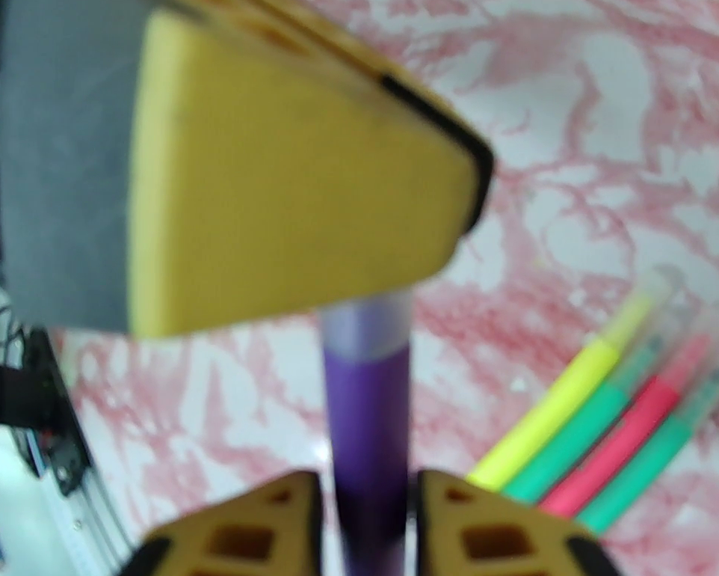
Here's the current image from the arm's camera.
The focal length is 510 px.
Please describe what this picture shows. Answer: A purple pen is positioned between the yellow and black jaws of a gripper, beneath a large yellow and dark gray object, while yellow, green and pink pens lie side by side on a red and white marbled surface.
Camera distance of the purple pen at x=368, y=427? Answer: I'd estimate 80 millimetres.
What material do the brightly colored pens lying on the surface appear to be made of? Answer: They appear to be made of plastic.
How far away does pixel x=614, y=182 sit from the point where this was shot? Answer: I'd say 200 millimetres.
